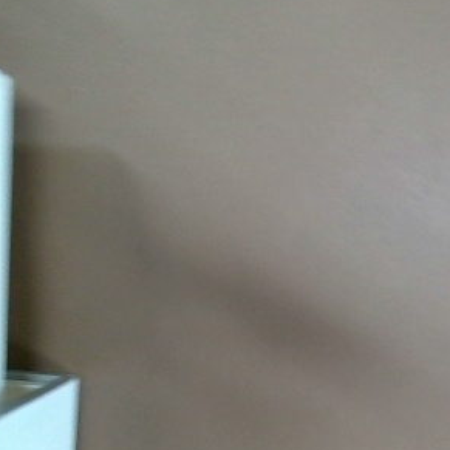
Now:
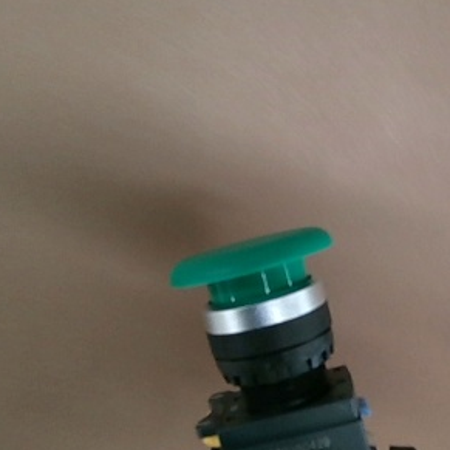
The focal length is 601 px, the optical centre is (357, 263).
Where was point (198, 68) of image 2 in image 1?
[436, 176]
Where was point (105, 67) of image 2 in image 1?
[386, 167]
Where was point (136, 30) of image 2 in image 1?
[407, 151]
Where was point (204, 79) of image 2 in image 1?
[438, 183]
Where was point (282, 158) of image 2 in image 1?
out of view
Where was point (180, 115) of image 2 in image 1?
[420, 200]
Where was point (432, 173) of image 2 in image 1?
out of view
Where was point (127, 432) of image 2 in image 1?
[342, 380]
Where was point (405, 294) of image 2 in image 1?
out of view
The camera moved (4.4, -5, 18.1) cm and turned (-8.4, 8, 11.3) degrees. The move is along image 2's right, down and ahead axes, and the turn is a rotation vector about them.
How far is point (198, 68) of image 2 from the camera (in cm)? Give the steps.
Match in image 1: (436, 176)
Lens distortion: small
Corrected for the turn = (436, 176) rotated by (8.4, -8, -11.3) degrees = (325, 79)
Parallax in x = 325 - 198 = 127 px
Pixels from centre = 325 - 357 = -32 px
Depth = (focal length × move right - pixels from centre × move ahead) / parallax = (601 × 4.4 - (-32) × 18.1) / 127 = (2644.4 - (-579.2)) / 127 = 3223.6 / 127 = 25.4 cm
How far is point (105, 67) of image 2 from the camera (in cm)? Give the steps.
Match in image 1: (386, 167)
Lens distortion: small
Corrected for the turn = (386, 167) rotated by (8.4, -8, -11.3) degrees = (273, 78)
Parallax in x = 273 - 105 = 168 px
Pixels from centre = 273 - 357 = -84 px
Depth = (focal length × move right - pixels from centre × move ahead) / parallax = (601 × 4.4 - (-84) × 18.1) / 168 = (2644.4 - (-1520.4)) / 168 = 4164.8 / 168 = 24.8 cm
